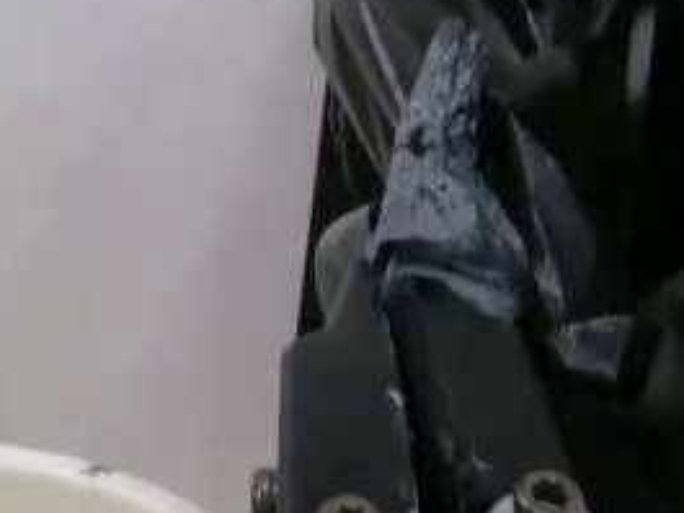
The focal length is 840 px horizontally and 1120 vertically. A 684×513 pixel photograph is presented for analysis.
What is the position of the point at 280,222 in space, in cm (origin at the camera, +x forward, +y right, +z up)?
(47.7, -3.6, 1.4)

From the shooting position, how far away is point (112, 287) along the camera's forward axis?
1.723 feet

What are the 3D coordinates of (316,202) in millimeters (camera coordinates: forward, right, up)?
(452, -15, 21)

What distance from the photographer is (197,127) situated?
490mm

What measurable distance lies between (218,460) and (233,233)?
0.353 ft

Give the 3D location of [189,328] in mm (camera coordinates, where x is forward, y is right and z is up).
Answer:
(508, -94, -34)

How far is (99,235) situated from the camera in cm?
52.5

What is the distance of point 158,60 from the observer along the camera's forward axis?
49.3 cm

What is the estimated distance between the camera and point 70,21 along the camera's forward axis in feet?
1.68

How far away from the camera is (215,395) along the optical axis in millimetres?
507

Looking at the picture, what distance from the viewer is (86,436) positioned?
54.7cm

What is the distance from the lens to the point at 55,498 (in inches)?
9.66

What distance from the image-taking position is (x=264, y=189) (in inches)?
18.85

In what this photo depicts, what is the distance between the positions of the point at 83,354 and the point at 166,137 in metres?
0.13
